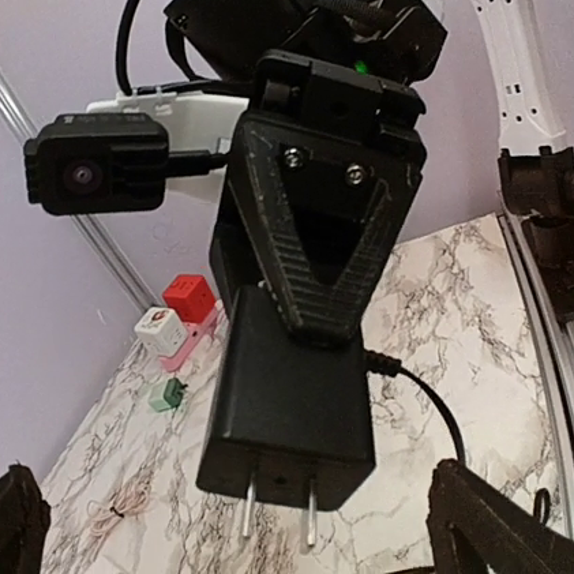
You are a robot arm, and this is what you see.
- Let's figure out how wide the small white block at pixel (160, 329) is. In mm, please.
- 74 millimeters.
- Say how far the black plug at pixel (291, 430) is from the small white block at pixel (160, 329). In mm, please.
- 621 millimeters.
